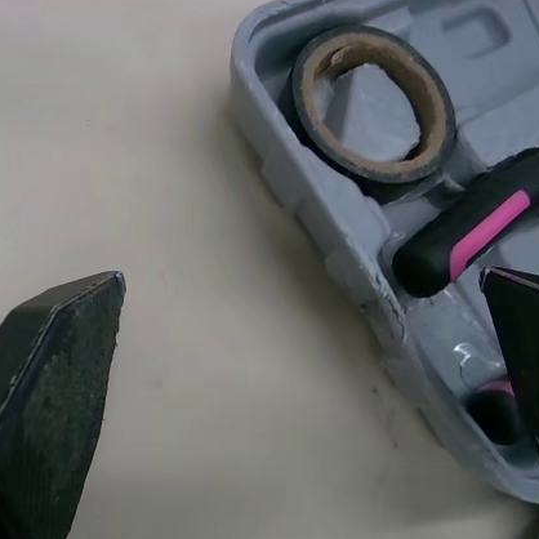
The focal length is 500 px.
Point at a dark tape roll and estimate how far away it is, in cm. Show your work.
Location: (377, 165)
Opposite edges: (310, 43), (436, 168)
Apparent size = √((436 − 310)² + (168 − 43)²) = 177 px
Actual size ≈ 4.2 cm
Depth = focal length × actual size / apparent size = 500 × 4.2 / 177 = 11.9 cm
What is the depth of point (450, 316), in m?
0.121
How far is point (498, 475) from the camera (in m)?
0.103
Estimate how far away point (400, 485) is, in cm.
11.3
